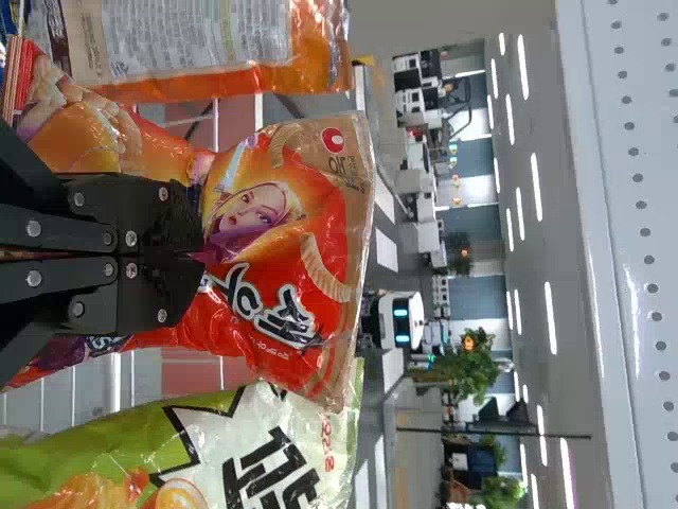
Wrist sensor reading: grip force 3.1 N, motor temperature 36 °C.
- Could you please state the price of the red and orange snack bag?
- I cannot tell its price from the photo.
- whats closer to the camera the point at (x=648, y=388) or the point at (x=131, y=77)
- The point at (x=648, y=388).
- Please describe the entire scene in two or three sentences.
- A black gripper is positioned against a red and orange snack bag with Korean lettering and an illustrated character, with other snack packages on either side of it. The view is rotated sideways, and a bright indoor space with ceiling lights, plants, and a white robot-like device with glowing lights is visible in the background. A pale perforated panel runs along the right side.
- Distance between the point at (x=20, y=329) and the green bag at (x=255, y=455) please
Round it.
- Roughly 17 cm.
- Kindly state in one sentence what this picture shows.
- The picture shows a black robotic gripper at a bright snack bag among other packaged snacks, with a large indoor room behind them.
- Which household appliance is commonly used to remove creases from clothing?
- A clothes iron
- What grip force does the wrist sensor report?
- 3.1 N
